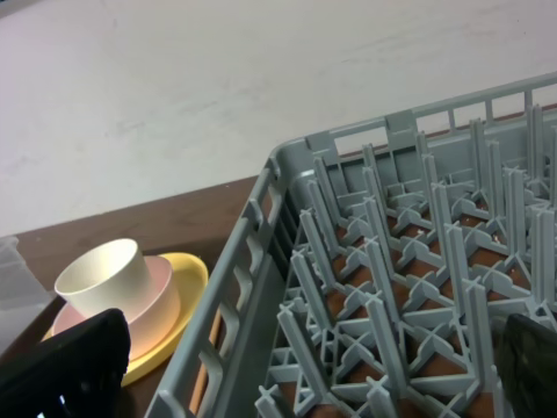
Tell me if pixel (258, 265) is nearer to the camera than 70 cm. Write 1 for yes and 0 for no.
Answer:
1
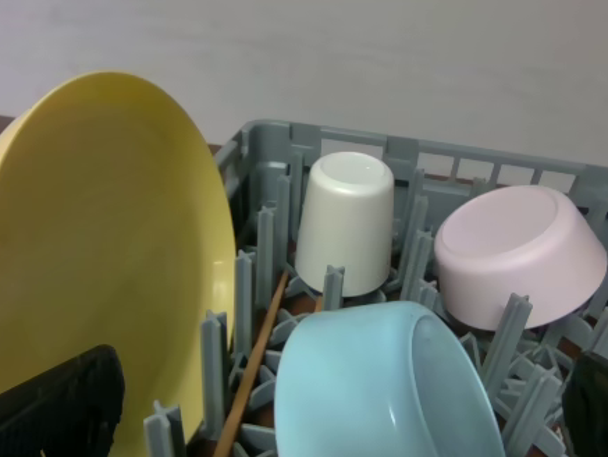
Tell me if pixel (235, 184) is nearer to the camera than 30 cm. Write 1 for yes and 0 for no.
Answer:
0
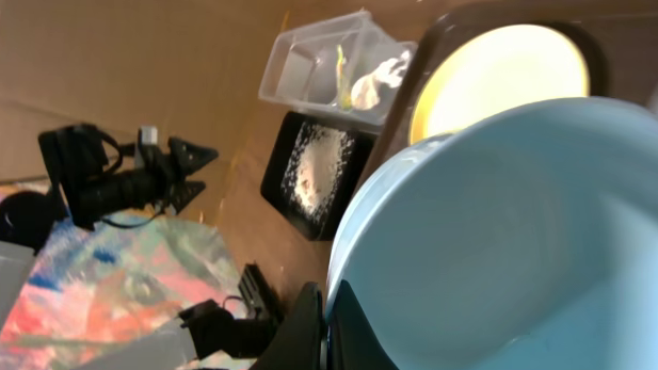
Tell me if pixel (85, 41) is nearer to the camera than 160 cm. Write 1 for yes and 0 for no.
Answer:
1
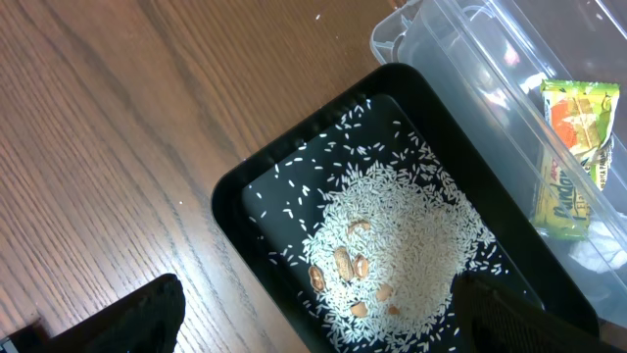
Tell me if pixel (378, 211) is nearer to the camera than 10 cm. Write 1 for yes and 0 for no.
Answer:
0
